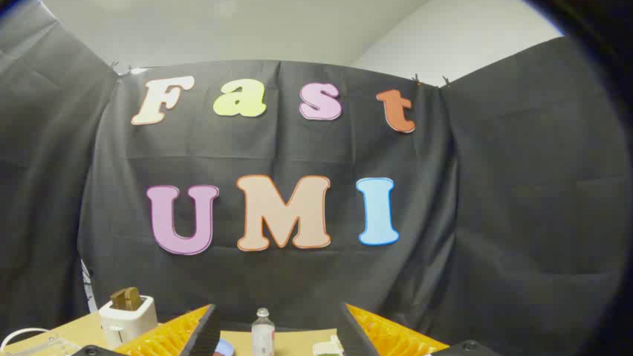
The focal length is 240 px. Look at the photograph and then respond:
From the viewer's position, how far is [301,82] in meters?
1.269

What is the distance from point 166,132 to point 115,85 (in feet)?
2.375

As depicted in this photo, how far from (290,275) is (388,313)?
0.468 m

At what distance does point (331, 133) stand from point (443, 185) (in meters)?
0.642

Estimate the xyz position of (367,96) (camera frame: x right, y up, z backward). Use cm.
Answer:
(29.8, 53.5, -130.6)

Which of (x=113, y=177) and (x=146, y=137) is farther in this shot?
(x=146, y=137)

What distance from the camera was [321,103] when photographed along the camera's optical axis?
122.4 cm

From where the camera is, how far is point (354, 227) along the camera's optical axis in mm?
970

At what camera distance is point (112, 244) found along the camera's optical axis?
0.741 m

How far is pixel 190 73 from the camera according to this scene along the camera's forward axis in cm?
118.5

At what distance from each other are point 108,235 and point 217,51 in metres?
2.786

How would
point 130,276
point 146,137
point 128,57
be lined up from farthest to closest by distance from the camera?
point 128,57 → point 146,137 → point 130,276

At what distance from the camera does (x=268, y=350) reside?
1.511 ft

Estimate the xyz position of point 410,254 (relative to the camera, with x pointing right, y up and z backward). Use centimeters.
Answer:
(41.2, -35.5, -94.0)

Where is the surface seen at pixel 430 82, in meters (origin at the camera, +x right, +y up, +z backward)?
(0.976, 0.948, -1.751)

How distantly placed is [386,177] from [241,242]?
0.721 metres

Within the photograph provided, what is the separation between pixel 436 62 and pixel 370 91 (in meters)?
1.041

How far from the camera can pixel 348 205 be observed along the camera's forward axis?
1.011 meters

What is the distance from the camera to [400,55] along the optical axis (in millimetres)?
2242

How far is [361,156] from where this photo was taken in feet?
3.711

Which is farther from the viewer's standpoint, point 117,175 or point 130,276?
point 117,175

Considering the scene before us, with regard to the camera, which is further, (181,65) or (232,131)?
(181,65)

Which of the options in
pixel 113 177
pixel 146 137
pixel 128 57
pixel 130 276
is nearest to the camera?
pixel 130 276
